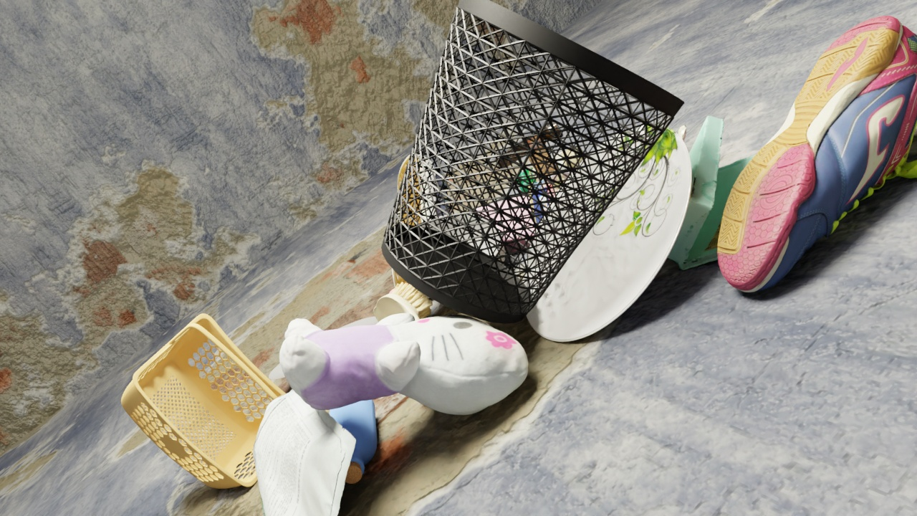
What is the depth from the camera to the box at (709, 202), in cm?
62.6
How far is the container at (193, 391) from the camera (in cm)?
77.5
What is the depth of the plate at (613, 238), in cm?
63.8
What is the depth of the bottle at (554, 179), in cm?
103.1
